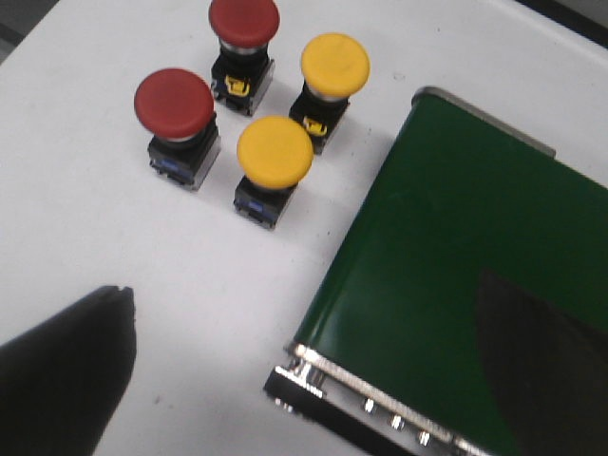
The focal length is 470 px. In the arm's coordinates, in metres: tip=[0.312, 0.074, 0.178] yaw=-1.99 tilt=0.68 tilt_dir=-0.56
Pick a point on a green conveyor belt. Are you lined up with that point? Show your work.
Green conveyor belt: at (455, 275)
Where the gripper would land if it went straight down: (261, 351)
Error right in the image ≈ 0.089 m
Error up in the image ≈ 0.039 m
Image right, in the arm's axes = (cos(yaw), sin(yaw)) = (cos(-1.99), sin(-1.99)) = (-0.407, -0.913)
Image up, in the arm's axes = (-sin(yaw), cos(yaw)) = (0.913, -0.407)
Move = error right × image right + error up × image up = 0.089 × (-0.407, -0.913) + 0.039 × (0.913, -0.407) = (-0.001, -0.097) m
New position = tip + move = (0.312, 0.074) + (-0.001, -0.097) = (0.311, -0.023) m
Length of the move = √((-0.001)² + (-0.097)²) = 0.097 m
Lined up (within 0.02 m)? 0.097 ≥ 0.02, so no
